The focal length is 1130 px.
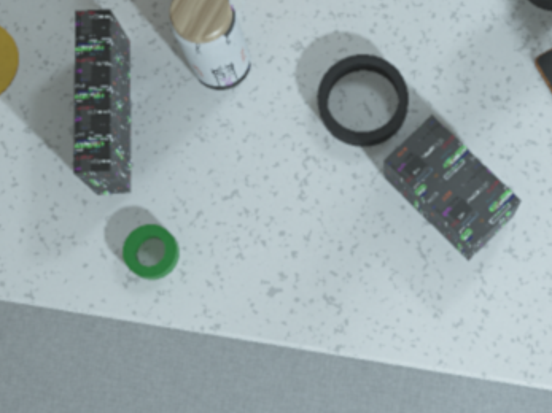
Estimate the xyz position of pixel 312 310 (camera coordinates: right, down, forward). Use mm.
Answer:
(38, 107, 1166)

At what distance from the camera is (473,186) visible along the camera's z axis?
110.2 centimetres

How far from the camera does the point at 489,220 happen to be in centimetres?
109.3

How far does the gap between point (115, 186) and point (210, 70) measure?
155mm

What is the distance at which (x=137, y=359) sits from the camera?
212.8 centimetres

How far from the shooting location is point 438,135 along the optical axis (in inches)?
43.96

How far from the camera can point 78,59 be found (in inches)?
45.29

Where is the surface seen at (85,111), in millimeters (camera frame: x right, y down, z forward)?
(-188, -94, 1137)

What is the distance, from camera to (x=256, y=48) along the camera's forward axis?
1.235 m

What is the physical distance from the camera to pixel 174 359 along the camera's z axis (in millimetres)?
2121

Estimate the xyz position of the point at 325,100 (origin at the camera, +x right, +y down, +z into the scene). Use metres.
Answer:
(0.052, -0.112, 1.189)

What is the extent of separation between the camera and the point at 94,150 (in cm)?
112.8

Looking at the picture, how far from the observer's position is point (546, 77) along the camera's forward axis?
1.187m
